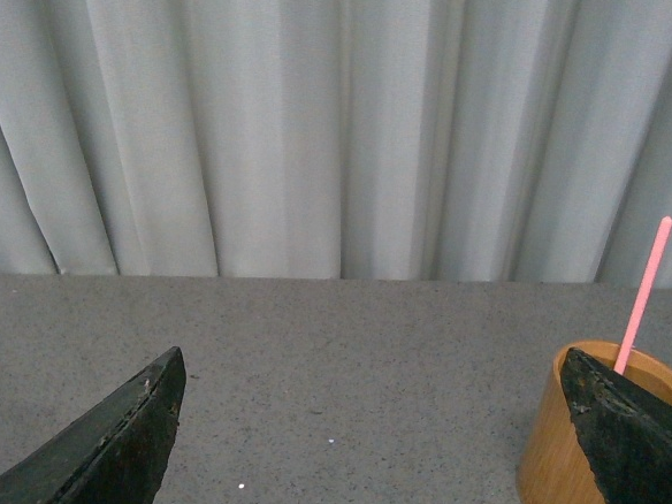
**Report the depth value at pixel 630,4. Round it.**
48 cm.

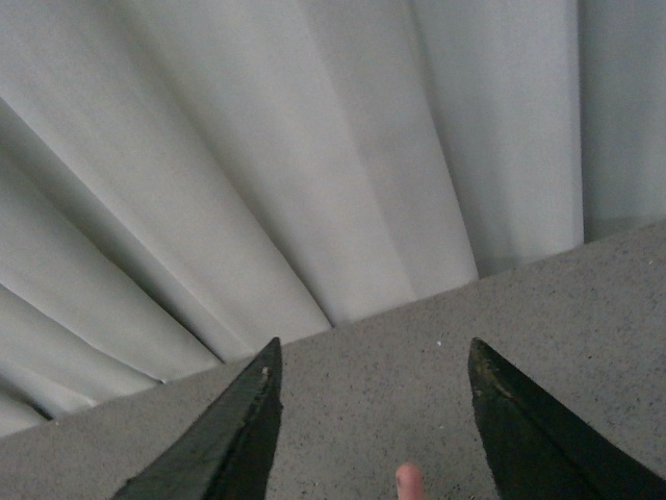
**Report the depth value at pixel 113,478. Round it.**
43 cm.

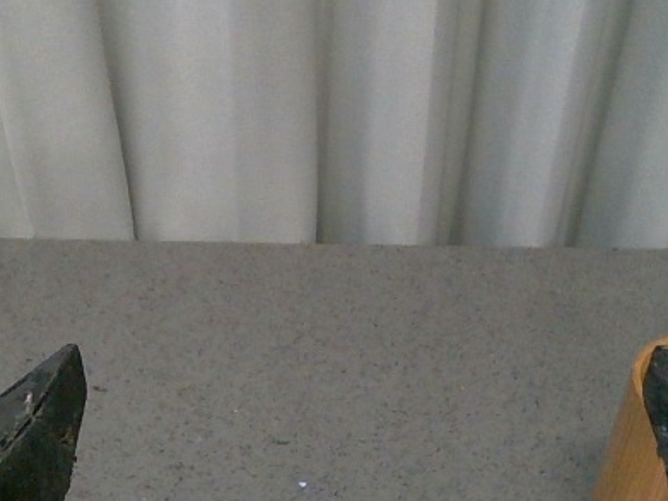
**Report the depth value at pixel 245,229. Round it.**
62 cm.

